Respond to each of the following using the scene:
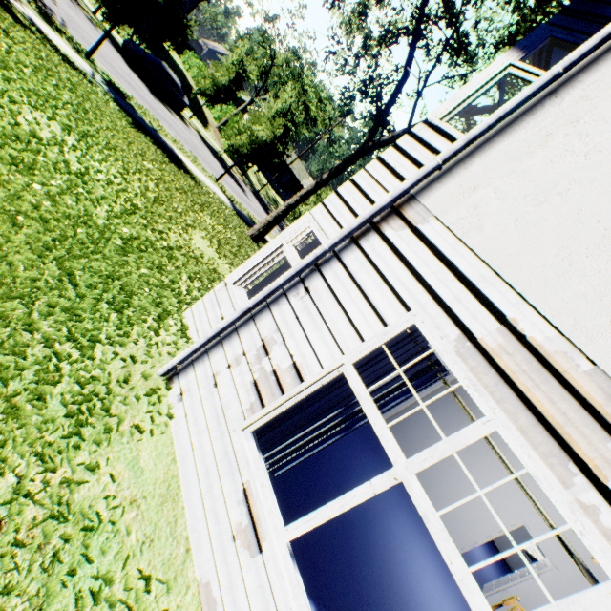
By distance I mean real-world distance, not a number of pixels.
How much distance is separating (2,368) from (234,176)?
29.8 metres

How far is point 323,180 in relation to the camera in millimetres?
15602

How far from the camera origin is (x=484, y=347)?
2.25 meters

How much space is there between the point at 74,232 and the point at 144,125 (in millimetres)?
13479

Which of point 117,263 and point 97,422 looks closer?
point 97,422

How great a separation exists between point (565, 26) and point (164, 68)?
1026 inches

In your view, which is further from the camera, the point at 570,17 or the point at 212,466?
the point at 570,17

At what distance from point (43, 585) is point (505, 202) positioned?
4.19m

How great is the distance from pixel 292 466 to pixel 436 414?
9.66m

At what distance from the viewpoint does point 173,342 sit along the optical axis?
4.15 m

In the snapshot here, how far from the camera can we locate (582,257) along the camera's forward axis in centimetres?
217

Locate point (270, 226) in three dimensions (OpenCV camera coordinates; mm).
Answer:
(-1880, -4250, 16484)

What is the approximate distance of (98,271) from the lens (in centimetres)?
389

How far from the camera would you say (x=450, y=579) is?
7.69 metres

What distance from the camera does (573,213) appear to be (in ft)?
7.52

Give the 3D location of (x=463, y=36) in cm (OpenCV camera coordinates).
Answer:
(685, -1166, 1325)

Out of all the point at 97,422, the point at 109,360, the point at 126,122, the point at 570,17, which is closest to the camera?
the point at 97,422

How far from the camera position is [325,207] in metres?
4.23

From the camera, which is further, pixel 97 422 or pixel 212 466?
pixel 212 466

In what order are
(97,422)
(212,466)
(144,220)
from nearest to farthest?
1. (97,422)
2. (212,466)
3. (144,220)

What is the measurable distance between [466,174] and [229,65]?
29511 mm

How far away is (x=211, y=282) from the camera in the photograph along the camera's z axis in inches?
269

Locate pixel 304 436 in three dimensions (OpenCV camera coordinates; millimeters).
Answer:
(-14, 1262, 2938)
